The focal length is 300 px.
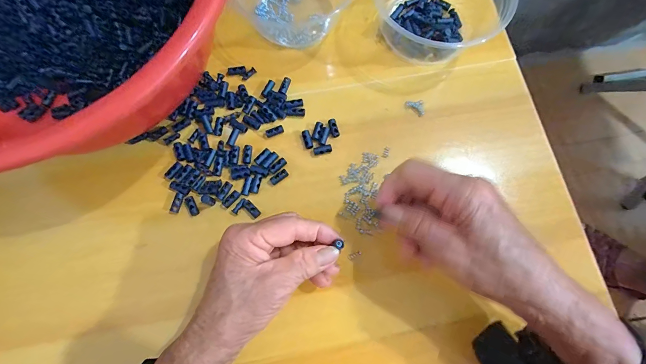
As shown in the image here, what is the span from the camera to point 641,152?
88.2 cm

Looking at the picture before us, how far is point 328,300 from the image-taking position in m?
0.270

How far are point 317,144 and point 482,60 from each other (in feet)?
0.670

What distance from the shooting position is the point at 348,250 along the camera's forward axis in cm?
27.9

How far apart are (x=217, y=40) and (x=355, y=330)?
1.076 feet

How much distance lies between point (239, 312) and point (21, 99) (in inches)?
12.91

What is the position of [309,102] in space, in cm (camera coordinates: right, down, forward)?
(-1.4, -8.3, 31.2)

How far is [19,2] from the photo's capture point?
0.969 ft

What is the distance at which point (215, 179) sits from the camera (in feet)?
0.960

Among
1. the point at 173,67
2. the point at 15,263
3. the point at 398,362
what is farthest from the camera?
the point at 15,263

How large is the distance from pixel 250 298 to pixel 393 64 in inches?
10.69

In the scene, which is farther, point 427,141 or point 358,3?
point 358,3

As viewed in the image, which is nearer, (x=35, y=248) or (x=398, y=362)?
(x=398, y=362)

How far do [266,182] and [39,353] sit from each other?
0.246 meters

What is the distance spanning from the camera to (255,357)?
25.7 cm

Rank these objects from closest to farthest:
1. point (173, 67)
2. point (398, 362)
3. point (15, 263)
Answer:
point (173, 67) < point (398, 362) < point (15, 263)

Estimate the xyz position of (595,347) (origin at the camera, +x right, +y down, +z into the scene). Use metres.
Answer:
(0.156, 0.094, 0.171)

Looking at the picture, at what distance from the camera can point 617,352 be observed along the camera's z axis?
0.562 feet

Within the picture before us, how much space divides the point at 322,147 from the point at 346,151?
0.081 ft

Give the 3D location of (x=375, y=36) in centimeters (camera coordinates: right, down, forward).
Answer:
(5.9, -16.4, 33.8)

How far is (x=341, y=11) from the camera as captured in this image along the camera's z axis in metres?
0.337

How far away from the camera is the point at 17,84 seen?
1.023 feet
